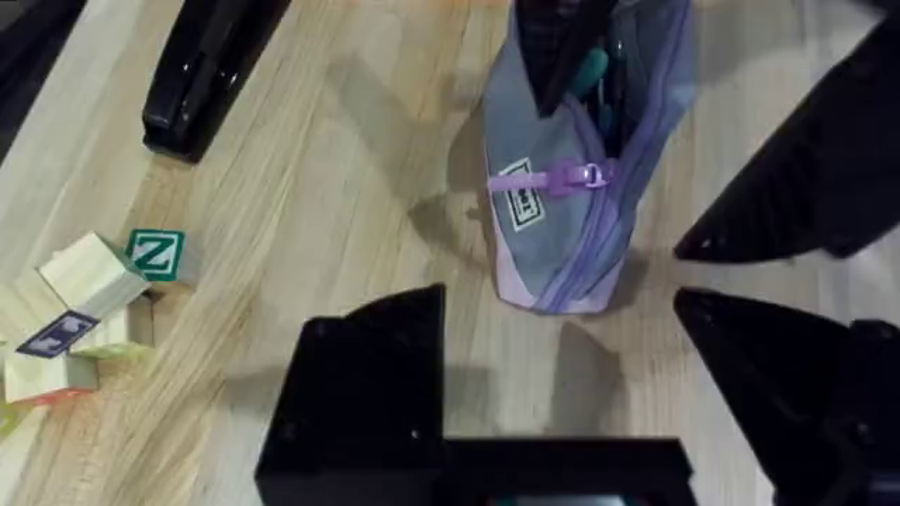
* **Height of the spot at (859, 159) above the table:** 6.5 in
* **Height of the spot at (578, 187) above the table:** 3.2 in
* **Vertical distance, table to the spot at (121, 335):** 1.1 in
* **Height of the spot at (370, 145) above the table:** 0.0 in
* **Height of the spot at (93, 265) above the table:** 2.3 in
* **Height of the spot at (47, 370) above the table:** 1.2 in
